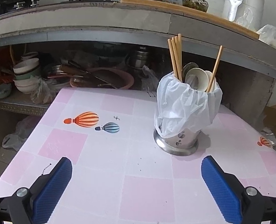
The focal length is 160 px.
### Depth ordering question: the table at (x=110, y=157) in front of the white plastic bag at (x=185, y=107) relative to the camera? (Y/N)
N

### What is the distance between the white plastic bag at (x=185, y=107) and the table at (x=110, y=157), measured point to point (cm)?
I'd say 18.4 cm.

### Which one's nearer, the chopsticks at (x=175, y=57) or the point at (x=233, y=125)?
The chopsticks at (x=175, y=57) is closest.

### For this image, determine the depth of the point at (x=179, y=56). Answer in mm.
That's 315 mm.

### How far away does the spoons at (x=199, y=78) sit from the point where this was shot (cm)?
Around 33.2 cm.

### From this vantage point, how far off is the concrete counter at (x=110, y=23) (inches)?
About 14.5 in from the camera.

